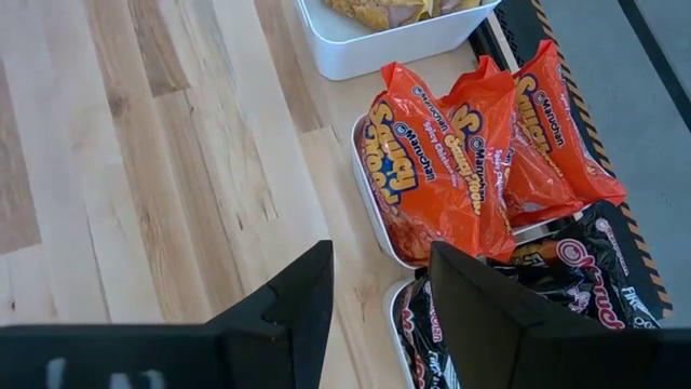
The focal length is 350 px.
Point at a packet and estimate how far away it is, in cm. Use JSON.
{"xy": [541, 84], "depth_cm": 28.8}
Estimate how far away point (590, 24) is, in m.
1.470
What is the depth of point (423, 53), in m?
0.381
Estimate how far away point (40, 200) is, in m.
0.333
